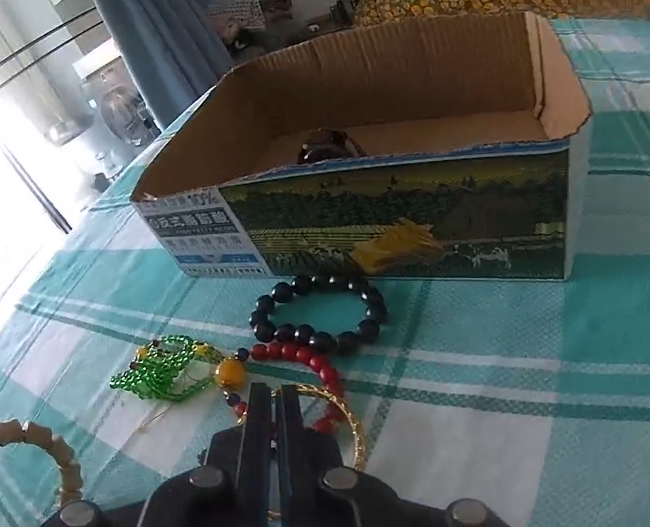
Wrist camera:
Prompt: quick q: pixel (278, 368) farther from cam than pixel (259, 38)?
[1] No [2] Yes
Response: 1

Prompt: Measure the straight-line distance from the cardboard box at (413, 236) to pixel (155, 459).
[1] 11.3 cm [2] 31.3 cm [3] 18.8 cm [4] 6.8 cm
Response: 3

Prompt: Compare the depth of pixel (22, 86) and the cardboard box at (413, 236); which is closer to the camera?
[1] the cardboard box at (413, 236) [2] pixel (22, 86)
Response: 1

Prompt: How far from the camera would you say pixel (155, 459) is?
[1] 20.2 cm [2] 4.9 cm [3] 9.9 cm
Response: 1

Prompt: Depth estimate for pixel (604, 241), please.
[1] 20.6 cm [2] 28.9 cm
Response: 1

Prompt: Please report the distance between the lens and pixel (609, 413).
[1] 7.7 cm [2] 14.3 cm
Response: 2

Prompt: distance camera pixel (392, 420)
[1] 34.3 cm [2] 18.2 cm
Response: 2

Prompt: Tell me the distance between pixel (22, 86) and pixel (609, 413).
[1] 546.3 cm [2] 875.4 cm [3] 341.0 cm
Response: 3

